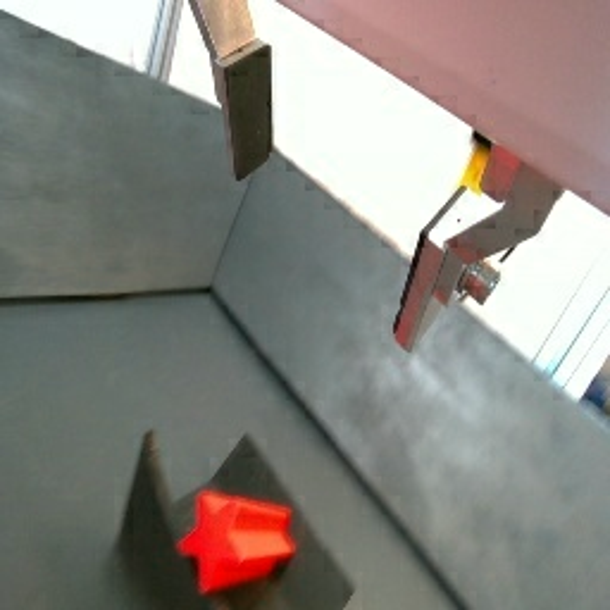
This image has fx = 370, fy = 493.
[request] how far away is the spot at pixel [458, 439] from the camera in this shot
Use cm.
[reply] Depth: 38.6 cm.
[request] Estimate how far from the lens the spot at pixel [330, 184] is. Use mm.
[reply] Its depth is about 629 mm.
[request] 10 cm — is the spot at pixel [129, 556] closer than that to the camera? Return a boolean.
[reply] false
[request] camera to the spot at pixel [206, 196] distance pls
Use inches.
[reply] 20.3 in from the camera.
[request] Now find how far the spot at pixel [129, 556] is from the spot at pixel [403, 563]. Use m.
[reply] roughly 0.238 m
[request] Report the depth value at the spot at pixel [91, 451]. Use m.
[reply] The spot at pixel [91, 451] sits about 0.277 m away.
